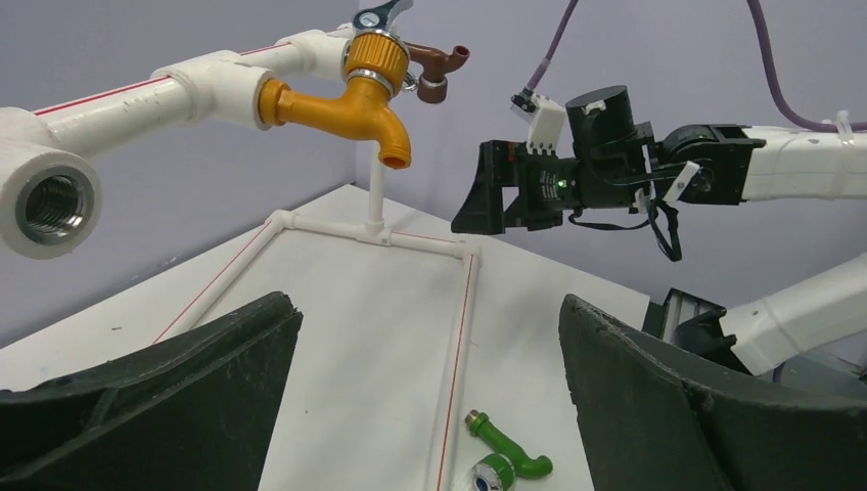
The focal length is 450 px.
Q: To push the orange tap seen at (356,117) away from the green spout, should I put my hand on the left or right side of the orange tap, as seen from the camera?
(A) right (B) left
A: A
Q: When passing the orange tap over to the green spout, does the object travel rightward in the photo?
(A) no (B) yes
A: B
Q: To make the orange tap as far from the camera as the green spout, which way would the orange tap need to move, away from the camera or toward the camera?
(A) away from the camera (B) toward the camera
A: A
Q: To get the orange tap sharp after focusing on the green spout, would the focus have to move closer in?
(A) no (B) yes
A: B
